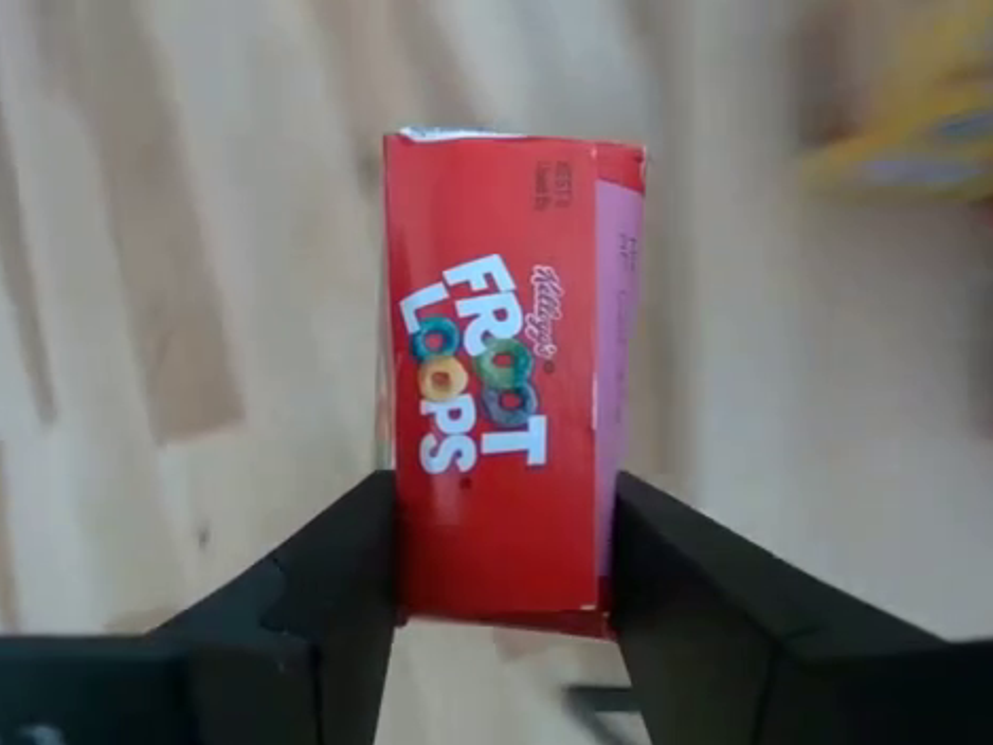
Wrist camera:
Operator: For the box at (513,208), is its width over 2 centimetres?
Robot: Yes.
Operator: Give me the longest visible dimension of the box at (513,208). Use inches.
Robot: 2.5 inches.
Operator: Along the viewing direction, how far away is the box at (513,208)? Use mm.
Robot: Close to 88 millimetres.
